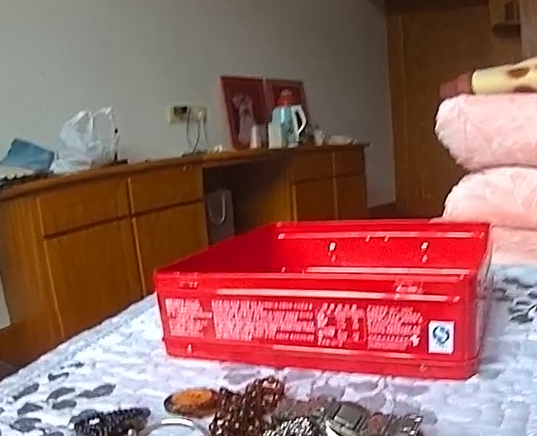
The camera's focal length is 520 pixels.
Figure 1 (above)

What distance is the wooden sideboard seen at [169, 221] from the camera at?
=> 204.4 centimeters.
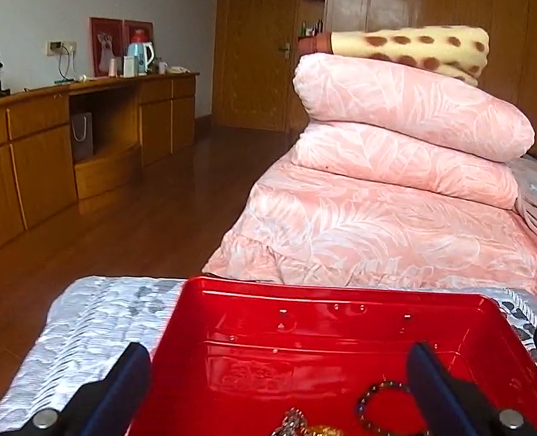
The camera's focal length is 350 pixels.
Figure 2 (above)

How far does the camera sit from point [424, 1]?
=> 255.6 centimeters.
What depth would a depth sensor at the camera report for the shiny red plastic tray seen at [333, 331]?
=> 26.8 centimeters.
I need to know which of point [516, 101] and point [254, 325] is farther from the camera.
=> Point [516, 101].
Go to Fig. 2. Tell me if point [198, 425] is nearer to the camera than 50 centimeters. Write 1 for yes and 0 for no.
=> 1
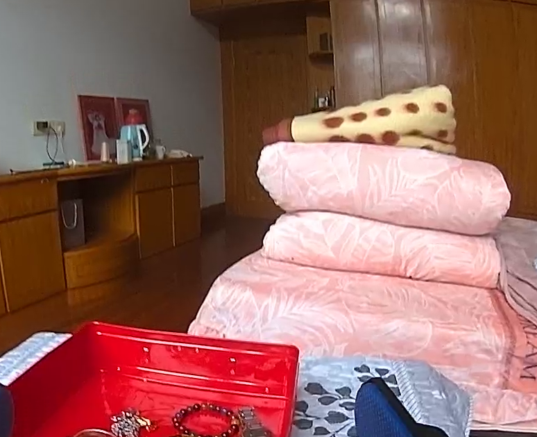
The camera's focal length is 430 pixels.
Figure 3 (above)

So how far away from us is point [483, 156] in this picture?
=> 308.3 centimeters.
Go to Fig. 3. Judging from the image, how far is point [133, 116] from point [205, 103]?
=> 119.5 centimeters.
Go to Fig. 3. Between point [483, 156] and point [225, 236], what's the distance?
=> 219.3 centimeters.
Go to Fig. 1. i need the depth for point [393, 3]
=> 431.2 centimeters.
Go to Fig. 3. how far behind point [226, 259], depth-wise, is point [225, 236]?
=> 58.0 centimeters.
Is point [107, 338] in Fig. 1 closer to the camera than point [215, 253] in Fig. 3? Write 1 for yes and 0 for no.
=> 1
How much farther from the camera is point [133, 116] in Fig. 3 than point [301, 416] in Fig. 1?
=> 275.9 centimeters.
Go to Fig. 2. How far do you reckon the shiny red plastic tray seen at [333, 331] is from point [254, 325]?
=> 6.3 centimeters.
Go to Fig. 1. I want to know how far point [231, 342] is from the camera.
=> 36.9 centimeters.
